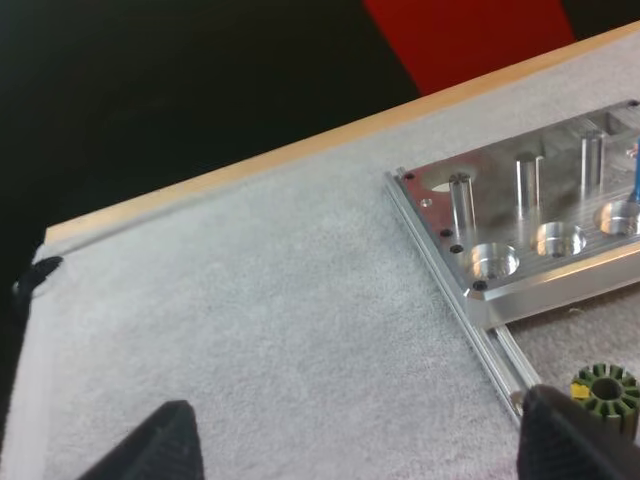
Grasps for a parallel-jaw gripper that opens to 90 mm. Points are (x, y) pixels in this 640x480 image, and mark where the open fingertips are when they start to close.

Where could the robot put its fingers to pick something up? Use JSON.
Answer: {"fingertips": [[447, 201], [479, 215]]}

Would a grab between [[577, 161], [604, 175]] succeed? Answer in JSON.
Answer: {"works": true}

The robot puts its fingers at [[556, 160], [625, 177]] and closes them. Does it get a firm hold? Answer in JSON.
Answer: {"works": true}

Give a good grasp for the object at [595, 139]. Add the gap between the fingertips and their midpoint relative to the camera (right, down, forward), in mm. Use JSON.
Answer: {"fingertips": [[576, 159], [607, 176]], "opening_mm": 34, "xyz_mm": [209, -67, 496]}

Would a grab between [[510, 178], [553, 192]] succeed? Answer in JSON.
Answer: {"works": true}

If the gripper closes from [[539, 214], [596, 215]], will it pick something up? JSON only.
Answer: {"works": false, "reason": "misses"}

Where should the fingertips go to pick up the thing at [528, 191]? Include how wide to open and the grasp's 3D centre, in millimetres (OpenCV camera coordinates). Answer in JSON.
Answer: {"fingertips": [[501, 190], [553, 187]], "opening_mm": 40, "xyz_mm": [157, -50, 494]}

